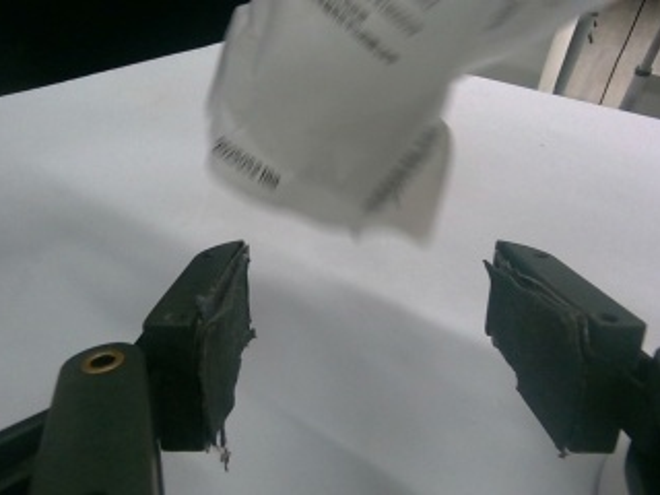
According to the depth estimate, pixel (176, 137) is 30 cm from the camera.
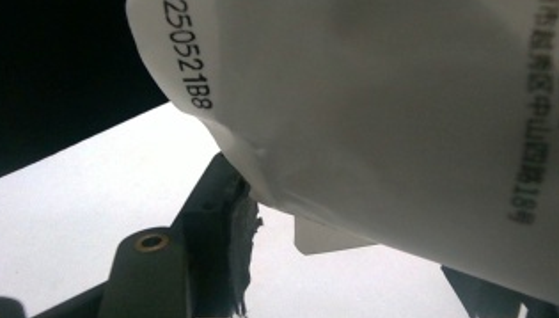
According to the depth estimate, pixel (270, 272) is 23 cm from the camera.
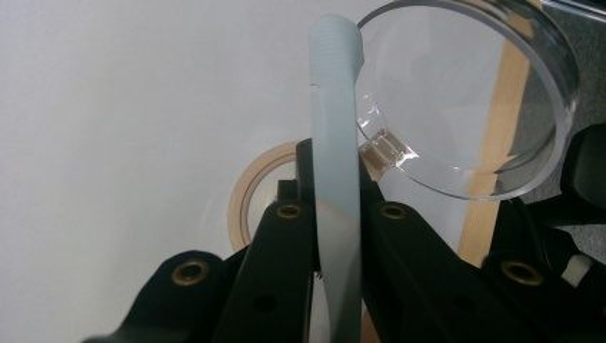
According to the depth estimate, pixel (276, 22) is 27 cm from the camera.
